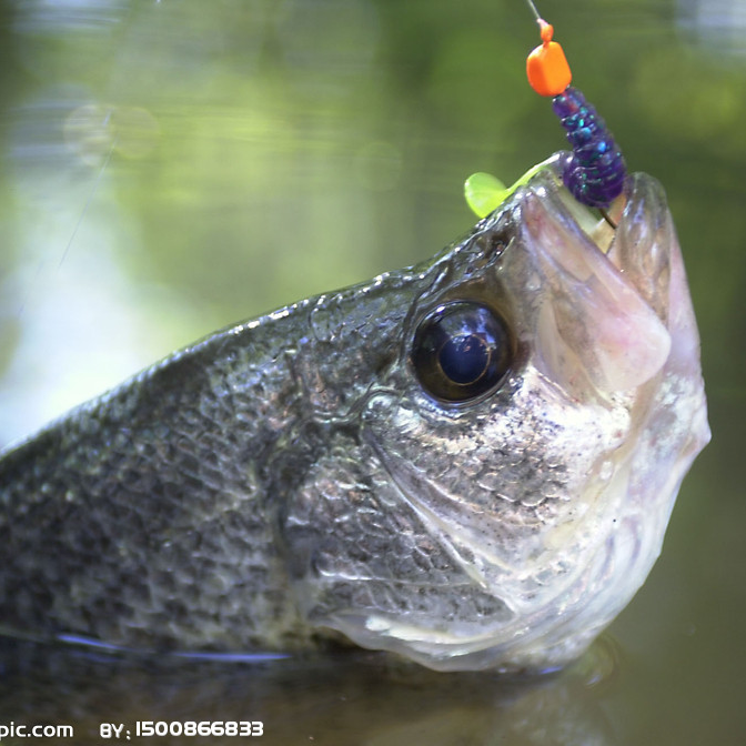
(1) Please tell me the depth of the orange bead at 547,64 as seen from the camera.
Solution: 14.3 centimetres
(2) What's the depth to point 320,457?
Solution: 14.8 centimetres
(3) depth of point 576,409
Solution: 13.9 centimetres
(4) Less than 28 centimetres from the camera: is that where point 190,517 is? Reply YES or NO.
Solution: YES
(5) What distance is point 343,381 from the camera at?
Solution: 14.9 centimetres
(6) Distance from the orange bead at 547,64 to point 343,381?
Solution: 4.9 centimetres
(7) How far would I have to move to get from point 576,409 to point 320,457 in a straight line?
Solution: 3.4 centimetres
